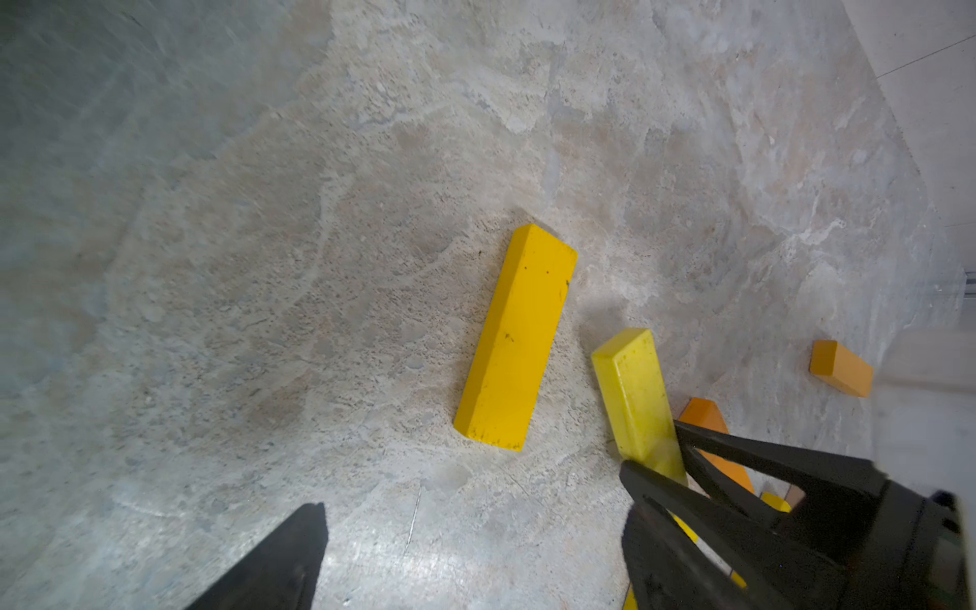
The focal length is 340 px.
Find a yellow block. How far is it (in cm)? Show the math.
Pixel: (499, 395)
Endpoints: (485, 442), (547, 232)
Size in the image = √((547 − 485)² + (442 − 232)²) = 219 px
Actual size ≈ 8.6 cm
Distance = focal length × actual size / size in the image = 340 × 8.6 / 219 = 13.4 cm
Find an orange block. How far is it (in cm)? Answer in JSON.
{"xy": [703, 414], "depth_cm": 20.6}
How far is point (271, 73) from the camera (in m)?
0.111
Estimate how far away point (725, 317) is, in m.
0.234
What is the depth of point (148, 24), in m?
0.098
